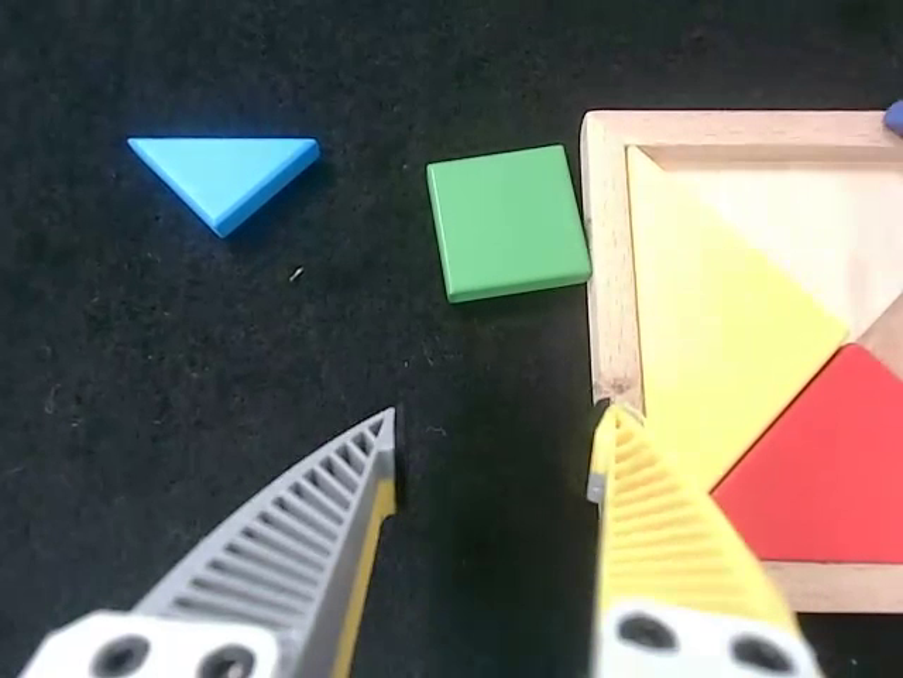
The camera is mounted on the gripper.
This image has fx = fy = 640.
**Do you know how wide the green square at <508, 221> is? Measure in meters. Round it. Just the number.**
0.04

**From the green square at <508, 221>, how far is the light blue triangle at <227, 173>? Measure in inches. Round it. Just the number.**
3

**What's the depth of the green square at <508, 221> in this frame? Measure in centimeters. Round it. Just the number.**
16

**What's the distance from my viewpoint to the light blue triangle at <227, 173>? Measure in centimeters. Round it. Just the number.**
16

